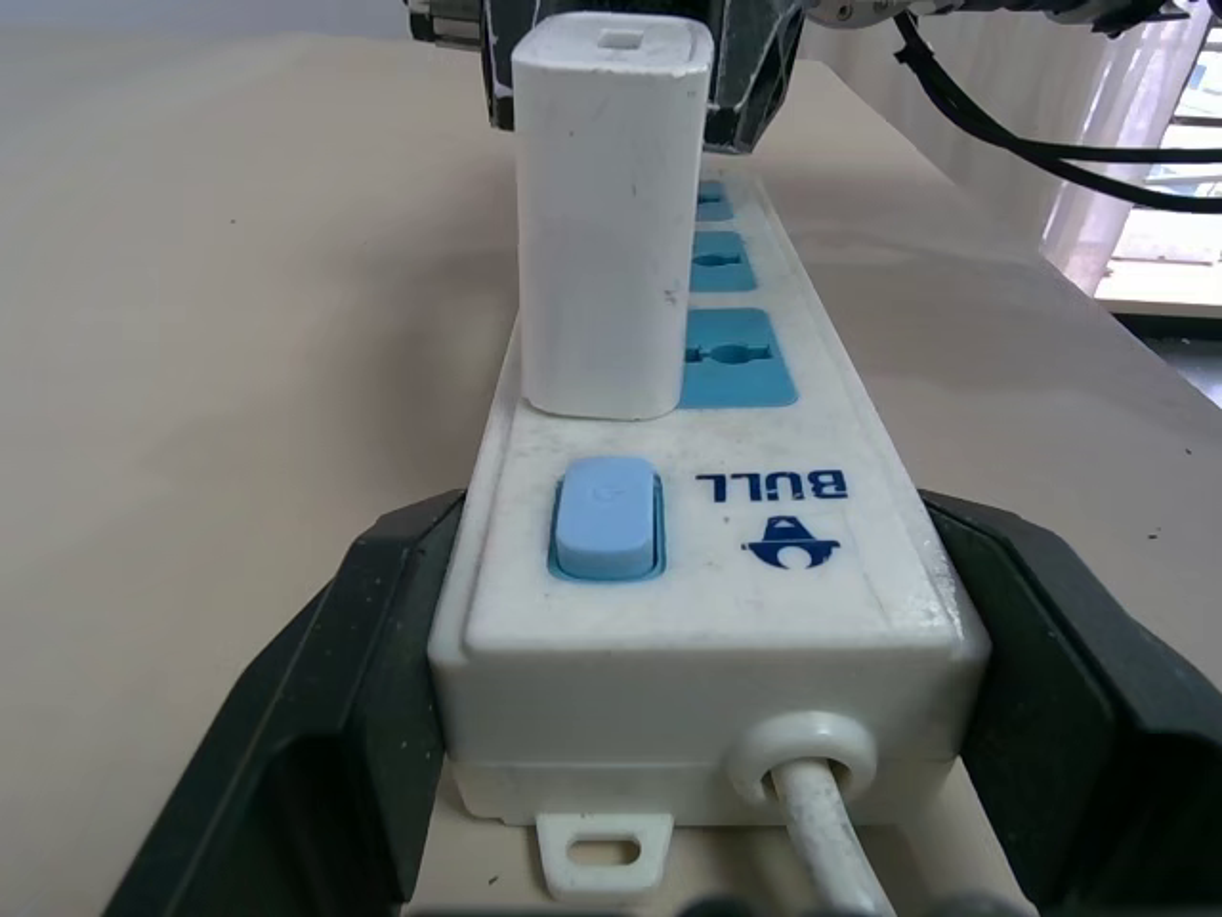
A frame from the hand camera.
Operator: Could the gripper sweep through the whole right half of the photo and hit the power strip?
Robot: Yes
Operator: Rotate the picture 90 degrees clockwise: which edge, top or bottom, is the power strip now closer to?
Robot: Bottom
